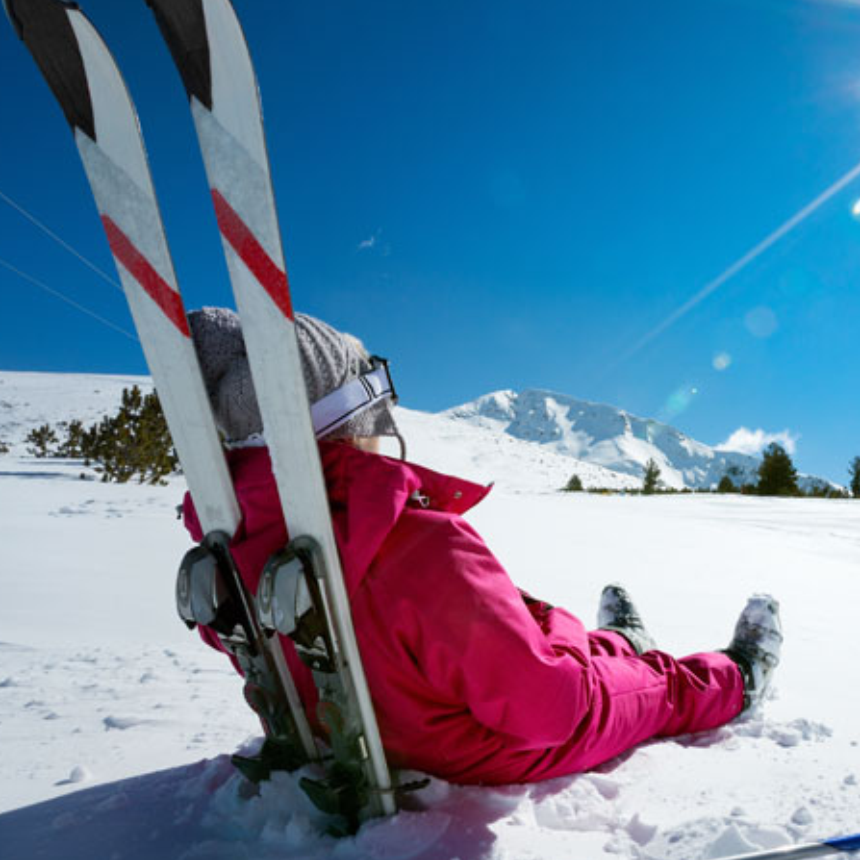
[request] Find the distance between the black ski boot at x=757, y=647 and the camera. Reply in plain English.
[reply] Approximately 140.6 centimeters.
[request] What is the distance between the camera and the gray knit beanie at x=316, y=370? Reply in plain English.
[reply] I'd say 95.1 centimeters.
[request] What's the as-the-crow-flies distance from the black ski boot at x=757, y=647 to the gray knit beanie at x=316, y=370? Reply in plain English.
[reply] That's roughly 105.0 centimeters.
